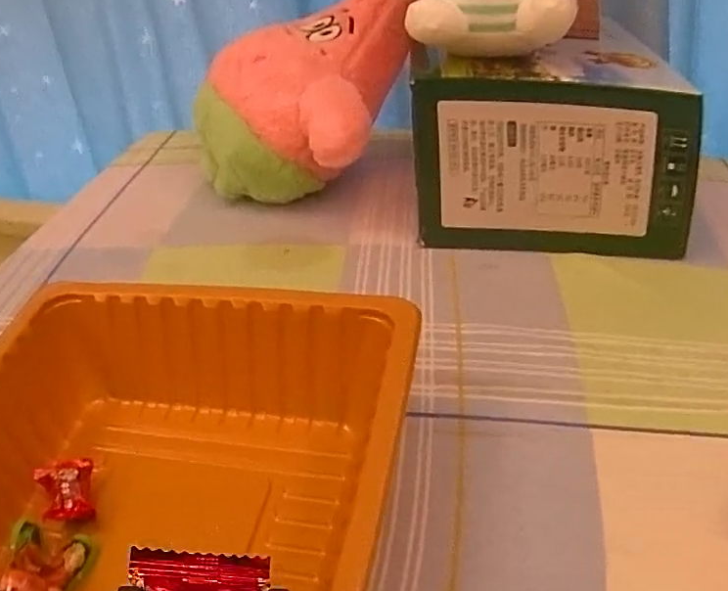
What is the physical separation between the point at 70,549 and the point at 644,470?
0.950ft

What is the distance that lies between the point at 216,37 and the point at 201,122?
1.237ft

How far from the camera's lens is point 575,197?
1.670 feet

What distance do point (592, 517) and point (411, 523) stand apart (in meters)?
0.090

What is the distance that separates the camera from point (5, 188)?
1297 millimetres

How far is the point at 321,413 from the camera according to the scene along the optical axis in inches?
15.27

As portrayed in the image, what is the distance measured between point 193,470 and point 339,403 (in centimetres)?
8.4

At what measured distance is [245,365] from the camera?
38.8cm

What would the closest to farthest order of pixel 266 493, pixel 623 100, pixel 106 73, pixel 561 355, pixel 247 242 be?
pixel 266 493, pixel 561 355, pixel 623 100, pixel 247 242, pixel 106 73

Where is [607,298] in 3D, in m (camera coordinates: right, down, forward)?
(0.166, -0.003, 0.481)

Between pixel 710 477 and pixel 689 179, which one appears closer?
pixel 710 477

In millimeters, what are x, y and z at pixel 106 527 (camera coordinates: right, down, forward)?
(-125, 113, 331)

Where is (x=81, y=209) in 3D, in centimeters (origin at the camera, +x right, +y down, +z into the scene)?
(-25.4, -8.5, 63.9)

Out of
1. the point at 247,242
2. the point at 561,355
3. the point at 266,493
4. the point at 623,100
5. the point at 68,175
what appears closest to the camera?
the point at 266,493

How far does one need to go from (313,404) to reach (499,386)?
107 millimetres

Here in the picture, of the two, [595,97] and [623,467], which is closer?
[623,467]

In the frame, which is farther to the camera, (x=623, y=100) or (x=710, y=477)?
(x=623, y=100)

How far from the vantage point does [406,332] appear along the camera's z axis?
351 millimetres

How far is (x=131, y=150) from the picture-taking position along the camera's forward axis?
0.762 meters

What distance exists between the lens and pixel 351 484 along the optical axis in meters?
0.348

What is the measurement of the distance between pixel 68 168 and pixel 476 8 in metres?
0.978

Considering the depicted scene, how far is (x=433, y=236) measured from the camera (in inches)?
21.12

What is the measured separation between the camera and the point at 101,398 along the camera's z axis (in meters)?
0.408
